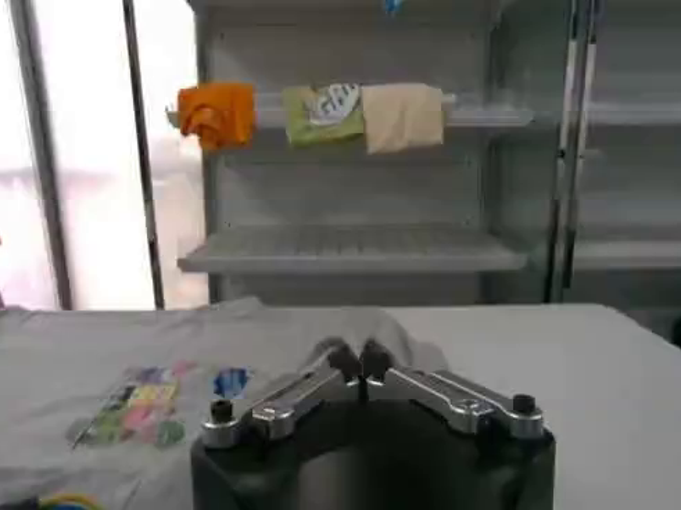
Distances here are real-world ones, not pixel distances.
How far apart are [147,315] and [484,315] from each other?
1.520 ft

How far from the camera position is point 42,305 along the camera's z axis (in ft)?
6.306

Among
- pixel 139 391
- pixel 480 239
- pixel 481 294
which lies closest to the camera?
pixel 139 391

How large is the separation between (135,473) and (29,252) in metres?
1.917

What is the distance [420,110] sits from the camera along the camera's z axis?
3.622 feet

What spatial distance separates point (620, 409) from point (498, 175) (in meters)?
1.135

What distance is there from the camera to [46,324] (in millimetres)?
598

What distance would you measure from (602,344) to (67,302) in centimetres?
197.9

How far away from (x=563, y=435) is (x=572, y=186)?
0.824m

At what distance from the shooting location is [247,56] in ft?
4.788

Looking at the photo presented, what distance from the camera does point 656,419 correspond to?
38.2cm

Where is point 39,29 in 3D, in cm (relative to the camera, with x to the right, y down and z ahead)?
(-108.3, -80.9, 166.5)

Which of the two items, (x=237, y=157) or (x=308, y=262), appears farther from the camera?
(x=237, y=157)

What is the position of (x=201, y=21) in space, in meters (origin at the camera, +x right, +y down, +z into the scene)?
(-0.429, -0.722, 1.432)

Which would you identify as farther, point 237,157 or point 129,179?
point 129,179

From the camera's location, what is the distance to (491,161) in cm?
146.9

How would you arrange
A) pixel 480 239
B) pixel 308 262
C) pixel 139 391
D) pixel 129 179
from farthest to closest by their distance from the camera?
1. pixel 129 179
2. pixel 480 239
3. pixel 308 262
4. pixel 139 391

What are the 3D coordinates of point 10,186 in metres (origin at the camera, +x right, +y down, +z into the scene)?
(-1.303, -0.270, 1.817)

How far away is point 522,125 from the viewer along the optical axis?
3.757 ft

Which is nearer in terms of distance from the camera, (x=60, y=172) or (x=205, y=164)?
(x=205, y=164)

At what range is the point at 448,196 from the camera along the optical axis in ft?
4.986

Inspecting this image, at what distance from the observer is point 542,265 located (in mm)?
1119

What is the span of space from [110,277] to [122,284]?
0.056 metres
